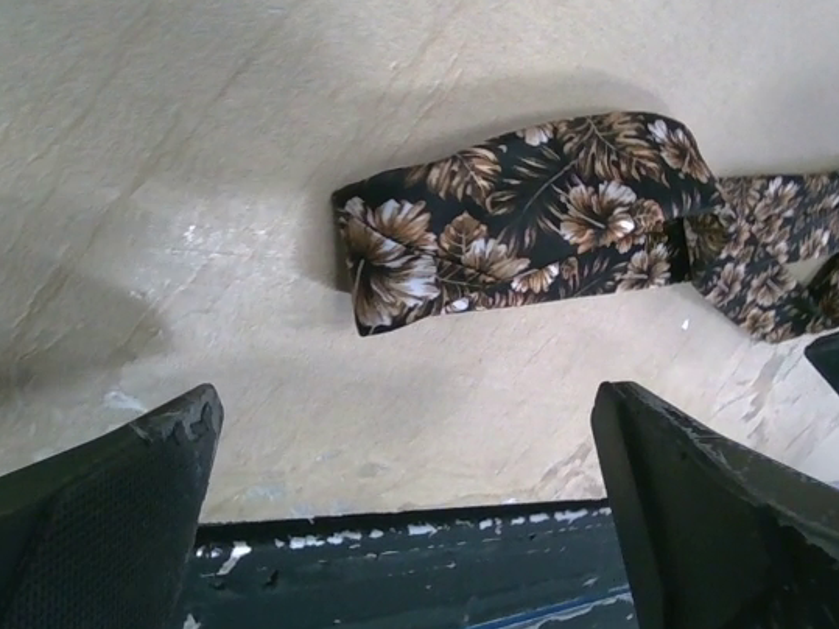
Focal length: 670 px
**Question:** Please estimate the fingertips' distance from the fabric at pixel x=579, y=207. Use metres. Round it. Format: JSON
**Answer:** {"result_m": 0.07}

